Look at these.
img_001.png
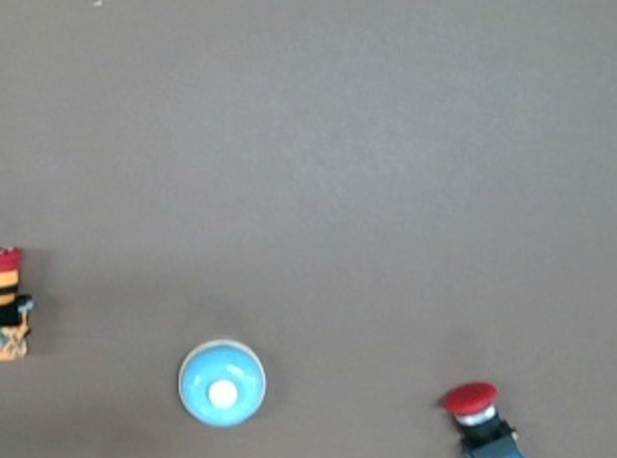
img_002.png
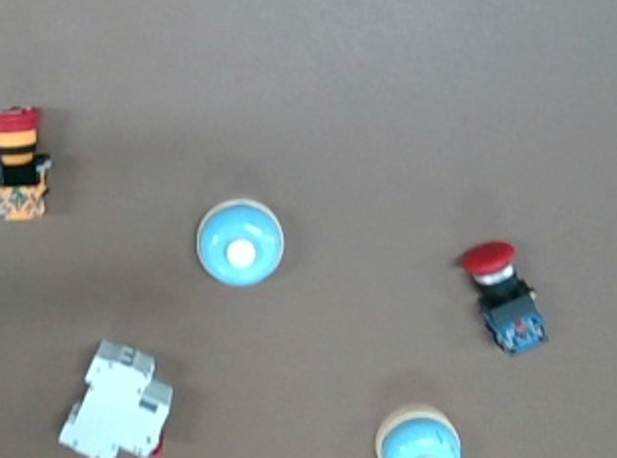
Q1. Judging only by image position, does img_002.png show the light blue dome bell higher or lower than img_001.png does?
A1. higher

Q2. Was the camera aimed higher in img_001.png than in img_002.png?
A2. yes

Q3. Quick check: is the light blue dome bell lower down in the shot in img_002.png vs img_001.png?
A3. no

